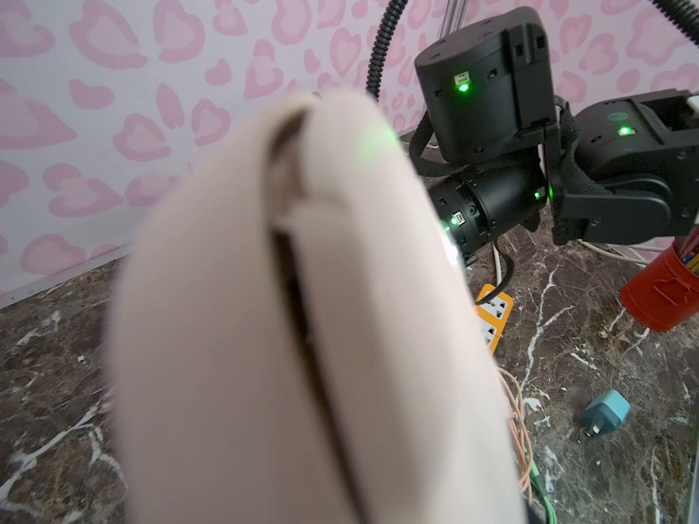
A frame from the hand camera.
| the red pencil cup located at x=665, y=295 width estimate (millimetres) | 110 |
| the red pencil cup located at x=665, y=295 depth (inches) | 18.9 |
